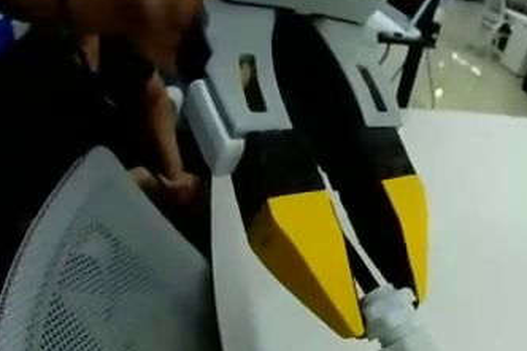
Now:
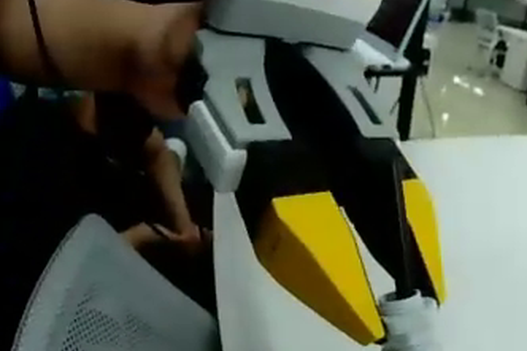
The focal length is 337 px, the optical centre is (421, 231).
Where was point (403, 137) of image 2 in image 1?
[402, 106]
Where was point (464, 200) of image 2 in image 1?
[458, 173]
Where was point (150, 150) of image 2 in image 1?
[150, 93]
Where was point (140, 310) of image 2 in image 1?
[138, 250]
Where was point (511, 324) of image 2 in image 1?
[495, 294]
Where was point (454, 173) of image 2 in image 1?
[451, 146]
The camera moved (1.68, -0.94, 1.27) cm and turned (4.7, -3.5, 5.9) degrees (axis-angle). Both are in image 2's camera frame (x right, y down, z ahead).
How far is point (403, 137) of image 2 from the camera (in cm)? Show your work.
Match in image 1: (402, 106)
Lens distortion: too large to triangulate
Estimated depth ≈ 76.4 cm
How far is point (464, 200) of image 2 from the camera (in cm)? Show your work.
Match in image 1: (458, 173)
Lens distortion: small
With the camera's turn undone = (458, 173) rotated by (-4.7, 3.5, -5.9) degrees = (474, 196)
Parallax in x = 474 - 464 = 10 px
Pixels from centre = 474 - 421 = 53 px
Depth = (focal length · move right - pixels from centre · move ahead) / parallax = (337 · 1.68 - 53 · 1.27) / 10 = (566.16 - 67.31) / 10 = 498.85 / 10 = 49.9 cm
